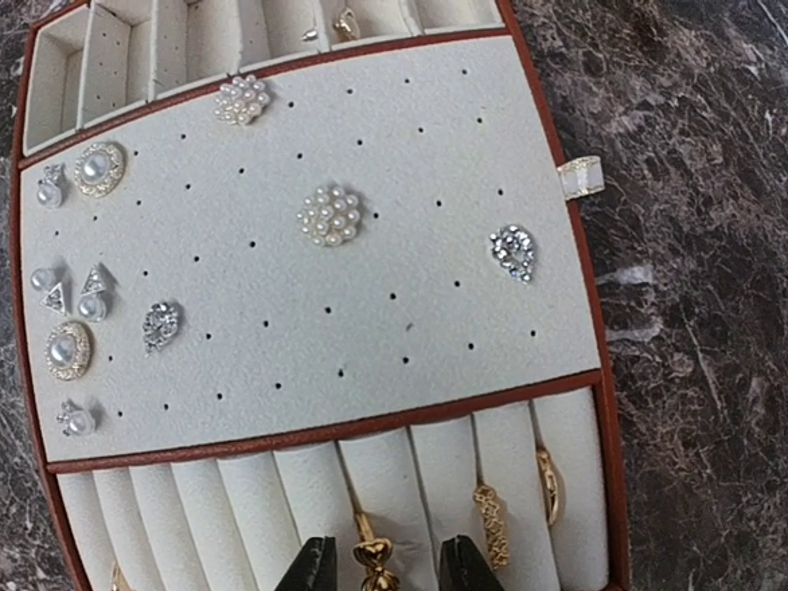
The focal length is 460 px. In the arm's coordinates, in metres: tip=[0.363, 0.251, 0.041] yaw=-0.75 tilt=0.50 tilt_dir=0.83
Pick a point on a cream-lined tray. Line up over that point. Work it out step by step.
Cream-lined tray: pixel (379, 375)
Where the gripper would land: (388, 548)
Gap right in the image ≈ -0.001 m
Gap up in the image ≈ 0.041 m
Image right, in the arm's axes = (cos(yaw), sin(yaw)) = (cos(-0.75), sin(-0.75)) = (0.732, -0.682)
Image up, in the arm's axes = (-sin(yaw), cos(yaw)) = (0.682, 0.732)
Move = gap right × image right + gap up × image up = -0.001 × (0.732, -0.682) + 0.041 × (0.682, 0.732) = (0.027, 0.031) m
New position = tip + move = (0.363, 0.251) + (0.027, 0.031) = (0.390, 0.282) m
Length of the move = √(0.027² + 0.031²) = 0.041 m
Already lined up (within 0.02 m)? 0.041 ≥ 0.02, so no
